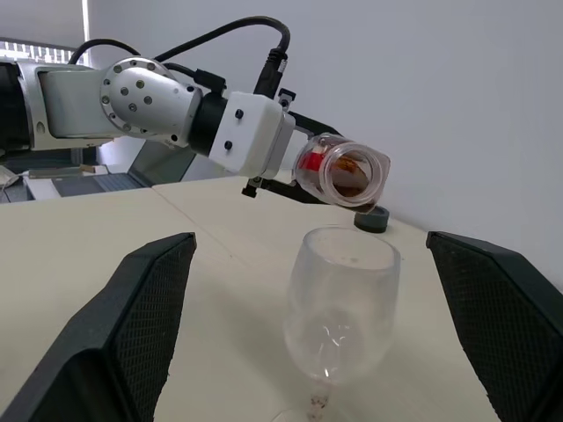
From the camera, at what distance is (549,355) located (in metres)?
0.062

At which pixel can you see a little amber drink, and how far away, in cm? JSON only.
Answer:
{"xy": [347, 163], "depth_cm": 21.7}

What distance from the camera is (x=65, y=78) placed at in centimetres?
22.9

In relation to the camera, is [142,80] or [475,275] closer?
[475,275]

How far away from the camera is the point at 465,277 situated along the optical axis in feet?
0.273

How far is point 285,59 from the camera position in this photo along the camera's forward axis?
222 mm

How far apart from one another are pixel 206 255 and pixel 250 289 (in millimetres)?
97

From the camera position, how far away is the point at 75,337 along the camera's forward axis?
0.058 meters

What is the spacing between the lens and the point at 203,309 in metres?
0.360

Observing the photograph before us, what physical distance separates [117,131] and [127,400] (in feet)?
0.720

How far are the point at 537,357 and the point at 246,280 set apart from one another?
14.53 inches

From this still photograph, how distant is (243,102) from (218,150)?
3.4 cm

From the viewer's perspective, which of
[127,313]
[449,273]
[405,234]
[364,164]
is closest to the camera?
[127,313]

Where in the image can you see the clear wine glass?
(342,304)

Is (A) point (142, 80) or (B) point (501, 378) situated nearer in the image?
(B) point (501, 378)

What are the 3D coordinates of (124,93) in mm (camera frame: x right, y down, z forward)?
(-103, -79, 232)

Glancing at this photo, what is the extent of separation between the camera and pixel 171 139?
0.818 ft

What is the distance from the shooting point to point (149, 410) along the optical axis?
7.0cm

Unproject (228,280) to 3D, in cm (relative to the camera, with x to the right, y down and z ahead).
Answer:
(-5.9, 8.3, 41.3)
